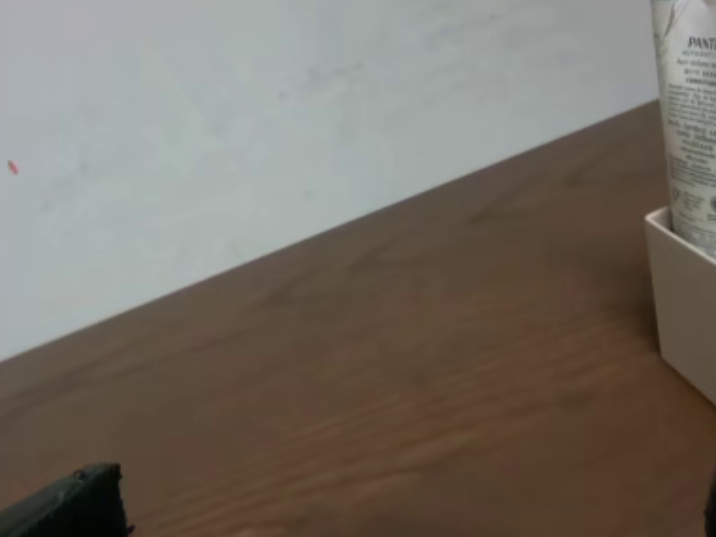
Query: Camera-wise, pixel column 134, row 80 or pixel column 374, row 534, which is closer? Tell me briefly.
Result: Pixel column 374, row 534 is the nearer one.
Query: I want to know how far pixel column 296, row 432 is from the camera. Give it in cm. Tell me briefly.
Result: About 39.1 centimeters.
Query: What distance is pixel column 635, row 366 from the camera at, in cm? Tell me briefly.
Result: I'd estimate 33.4 centimeters.
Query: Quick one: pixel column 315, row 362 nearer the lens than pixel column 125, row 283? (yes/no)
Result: Yes.
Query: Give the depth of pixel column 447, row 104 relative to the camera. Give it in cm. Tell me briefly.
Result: That's 59.9 centimeters.
